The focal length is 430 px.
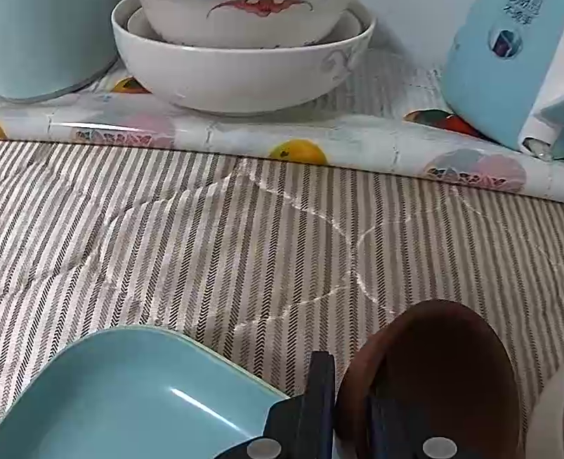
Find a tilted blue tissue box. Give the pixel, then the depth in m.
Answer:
[551,40], 0.243 m

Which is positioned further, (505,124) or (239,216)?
(505,124)

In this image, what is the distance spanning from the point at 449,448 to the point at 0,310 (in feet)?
0.792

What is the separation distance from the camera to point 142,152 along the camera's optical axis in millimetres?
290

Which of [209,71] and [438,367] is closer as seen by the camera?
[438,367]

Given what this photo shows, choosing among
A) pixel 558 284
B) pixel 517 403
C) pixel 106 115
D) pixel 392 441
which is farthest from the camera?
pixel 106 115

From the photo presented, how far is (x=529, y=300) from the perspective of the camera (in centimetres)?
23.9

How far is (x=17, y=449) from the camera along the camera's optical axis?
14.1 cm

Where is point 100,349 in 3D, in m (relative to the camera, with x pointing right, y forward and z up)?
(-0.080, 0.171, -0.050)

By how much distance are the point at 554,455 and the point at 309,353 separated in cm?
12.7

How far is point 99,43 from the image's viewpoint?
0.326 metres

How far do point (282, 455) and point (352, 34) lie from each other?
295 mm

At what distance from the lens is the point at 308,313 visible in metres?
0.225

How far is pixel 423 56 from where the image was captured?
1.360 feet

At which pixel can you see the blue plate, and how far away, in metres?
(130, 443), 0.164 metres

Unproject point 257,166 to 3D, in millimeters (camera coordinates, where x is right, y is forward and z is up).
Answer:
(-17, 288, 42)

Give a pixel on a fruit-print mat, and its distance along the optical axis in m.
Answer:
(242, 136), 0.279 m

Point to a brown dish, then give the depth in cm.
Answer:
(431,385), 12.7 cm

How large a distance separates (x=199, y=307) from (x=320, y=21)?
0.190 m

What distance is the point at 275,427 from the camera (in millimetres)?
88

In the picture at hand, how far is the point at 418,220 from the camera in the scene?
27.1 cm
